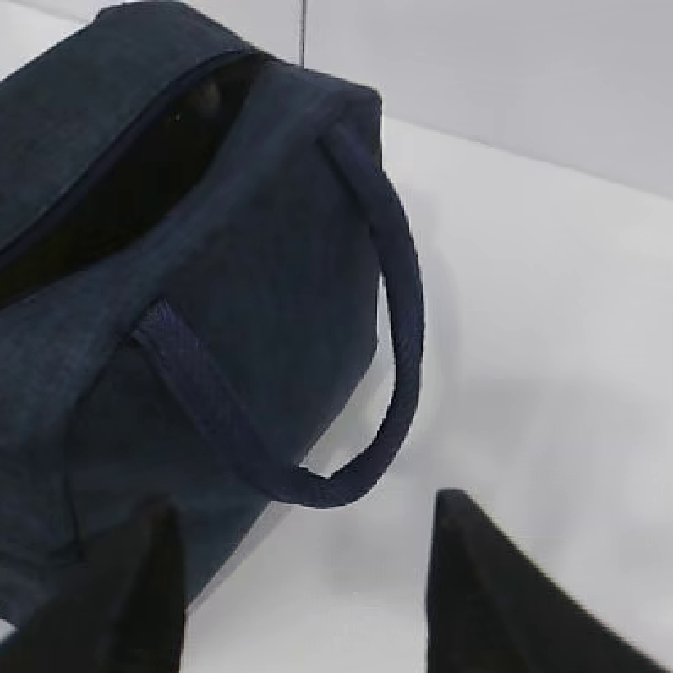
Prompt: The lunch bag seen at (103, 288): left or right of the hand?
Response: Left, as far as I can tell.

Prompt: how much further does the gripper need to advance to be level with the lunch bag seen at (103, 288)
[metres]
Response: It's 0.141m.

